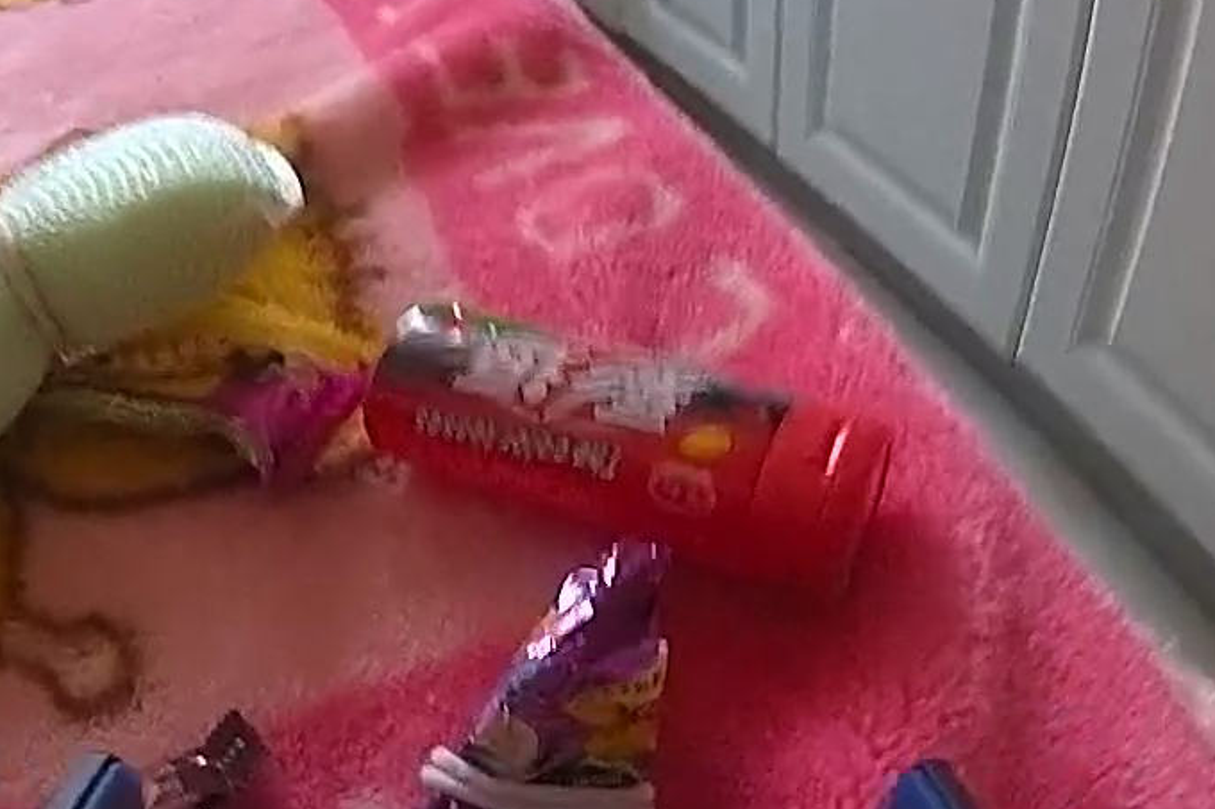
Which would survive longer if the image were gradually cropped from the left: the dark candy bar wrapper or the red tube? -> the red tube
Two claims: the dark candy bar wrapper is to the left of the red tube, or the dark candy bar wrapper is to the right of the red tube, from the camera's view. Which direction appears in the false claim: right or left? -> right
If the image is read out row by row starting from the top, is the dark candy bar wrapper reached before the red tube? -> no
